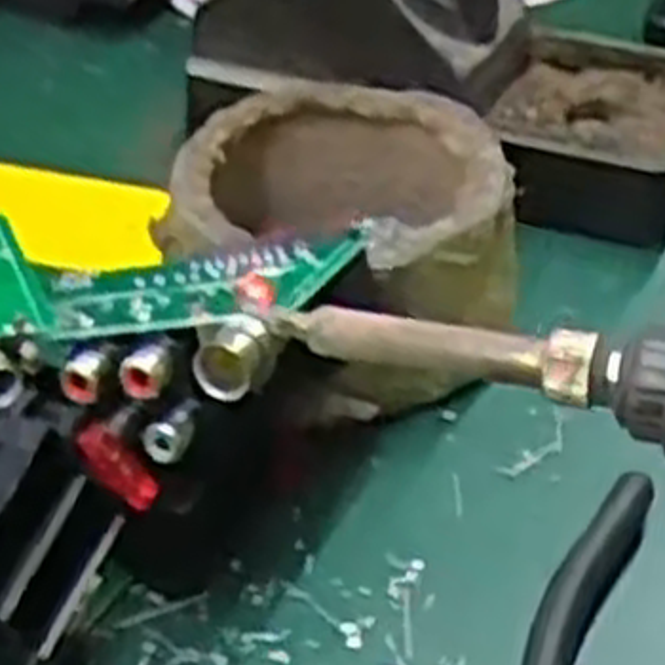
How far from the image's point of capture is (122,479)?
25.3 centimetres

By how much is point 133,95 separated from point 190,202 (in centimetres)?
16.4

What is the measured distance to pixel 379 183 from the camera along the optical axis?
0.40 meters

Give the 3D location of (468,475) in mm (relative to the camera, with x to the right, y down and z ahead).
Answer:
(31, 32, 334)

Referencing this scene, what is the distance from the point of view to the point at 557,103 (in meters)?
0.43

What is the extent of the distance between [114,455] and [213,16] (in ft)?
0.73

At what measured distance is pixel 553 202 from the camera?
1.328ft

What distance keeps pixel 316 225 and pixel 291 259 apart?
0.12 metres

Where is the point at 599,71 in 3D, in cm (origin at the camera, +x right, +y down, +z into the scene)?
(8.2, -8.1, 44.7)

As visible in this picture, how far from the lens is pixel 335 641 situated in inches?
11.95

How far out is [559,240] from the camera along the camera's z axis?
401 millimetres

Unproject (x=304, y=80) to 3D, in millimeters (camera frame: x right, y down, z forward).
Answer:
(-8, -73, 426)

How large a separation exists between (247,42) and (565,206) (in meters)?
0.11

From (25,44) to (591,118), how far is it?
207 millimetres

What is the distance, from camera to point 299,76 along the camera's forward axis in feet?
1.40

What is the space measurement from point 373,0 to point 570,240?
0.09 metres

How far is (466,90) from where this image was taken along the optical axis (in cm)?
41.6

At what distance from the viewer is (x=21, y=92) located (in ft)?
1.67
